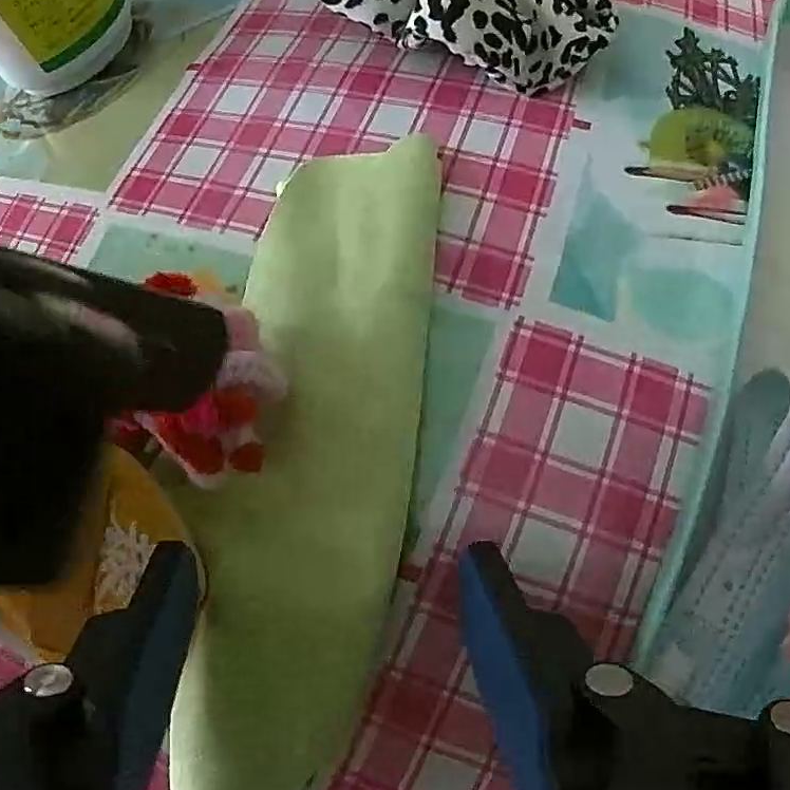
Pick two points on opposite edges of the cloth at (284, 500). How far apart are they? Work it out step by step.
Real size ≈ 3.8 cm
Edges: (218, 491), (405, 519)
Size in pixels = √((405 - 218)² + (519 - 491)²) = 189 px
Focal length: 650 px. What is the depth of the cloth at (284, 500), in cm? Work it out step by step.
Distance from the camera = focal length × real size / size in pixels = 650 × 3.8 / 189 = 13.1 cm
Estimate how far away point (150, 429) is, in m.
0.124
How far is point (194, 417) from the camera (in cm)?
11.9
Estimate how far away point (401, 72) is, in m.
0.171
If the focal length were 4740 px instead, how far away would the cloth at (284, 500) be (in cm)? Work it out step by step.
Distance from the camera = focal length × real size / size in pixels = 4740 × 3.8 / 189 = 95.3 cm
